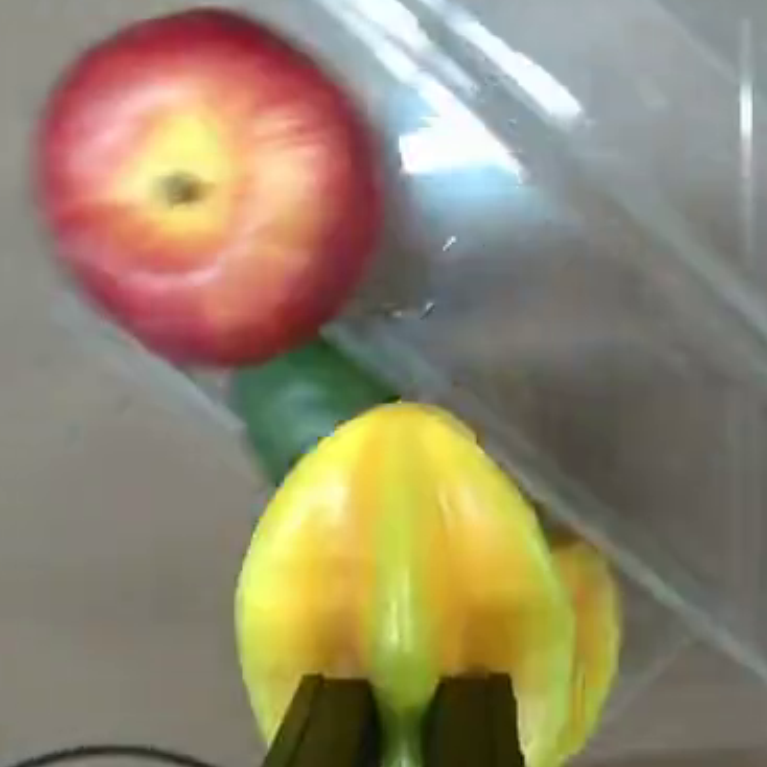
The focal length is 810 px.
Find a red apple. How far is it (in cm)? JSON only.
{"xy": [212, 180], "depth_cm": 16.7}
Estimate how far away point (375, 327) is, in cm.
33.6
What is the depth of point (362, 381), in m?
0.267
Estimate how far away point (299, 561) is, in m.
0.149
